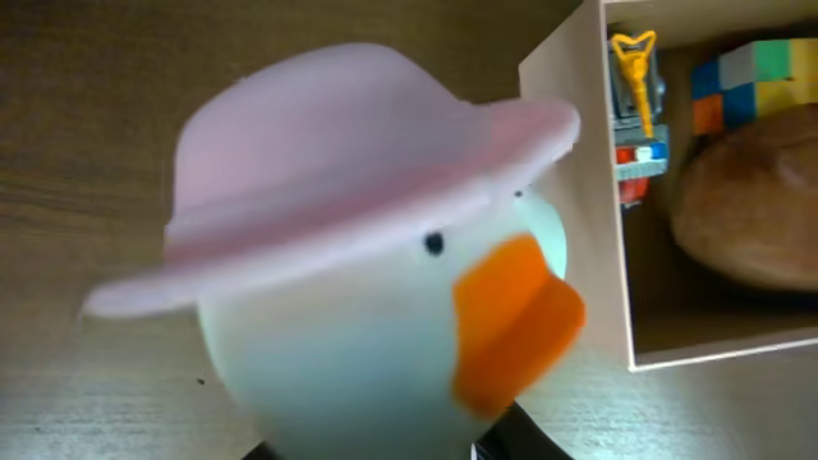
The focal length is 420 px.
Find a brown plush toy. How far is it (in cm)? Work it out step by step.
Location: (745, 210)
Opposite edges: (745, 127), (745, 283)
Size in pixels = 283 - 127 = 156 px
Physical size ≈ 9.9 cm
Depth = focal length × physical size / size in pixels = 420 × 9.9 / 156 = 26.7 cm
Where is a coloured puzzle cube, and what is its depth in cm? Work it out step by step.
Location: (757, 81)
Opposite edges: (743, 46), (764, 113)
Size in pixels = √((764 - 743)² + (113 - 46)²) = 70 px
Physical size ≈ 4.6 cm
Depth = focal length × physical size / size in pixels = 420 × 4.6 / 70 = 27.6 cm
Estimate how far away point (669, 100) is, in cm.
31.0
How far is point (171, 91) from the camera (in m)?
0.277
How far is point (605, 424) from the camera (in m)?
0.317
